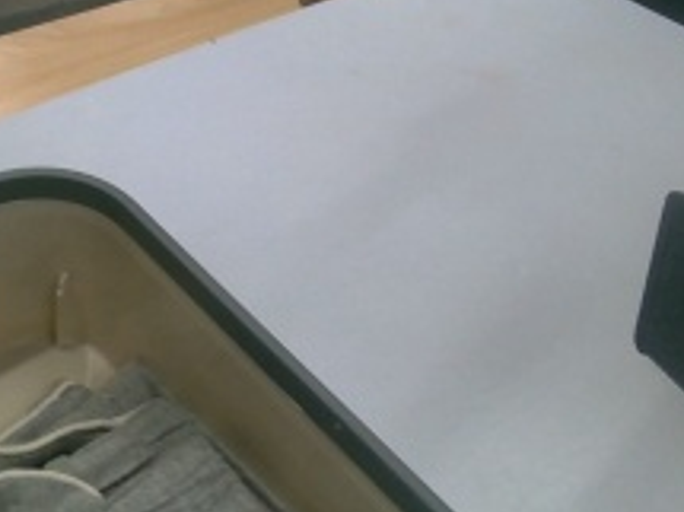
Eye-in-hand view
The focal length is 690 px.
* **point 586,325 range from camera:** 374 mm
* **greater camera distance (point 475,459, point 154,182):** point 154,182
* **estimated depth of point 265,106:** 431 mm
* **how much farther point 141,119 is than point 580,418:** 59 mm
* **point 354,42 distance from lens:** 507 mm
